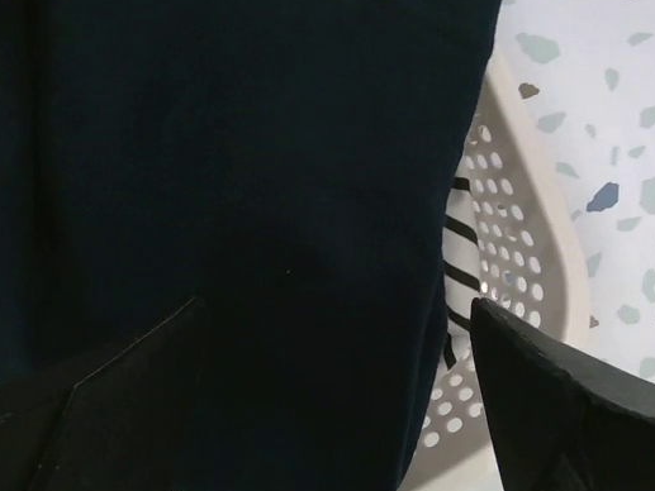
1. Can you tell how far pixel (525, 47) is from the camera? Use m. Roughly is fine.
0.25
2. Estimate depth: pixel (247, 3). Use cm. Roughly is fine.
16
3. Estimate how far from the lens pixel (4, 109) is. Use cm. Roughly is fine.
16
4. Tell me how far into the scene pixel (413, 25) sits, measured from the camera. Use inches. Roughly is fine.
6
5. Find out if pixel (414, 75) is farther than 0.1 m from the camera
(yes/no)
Yes.
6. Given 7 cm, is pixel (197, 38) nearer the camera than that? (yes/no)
No.
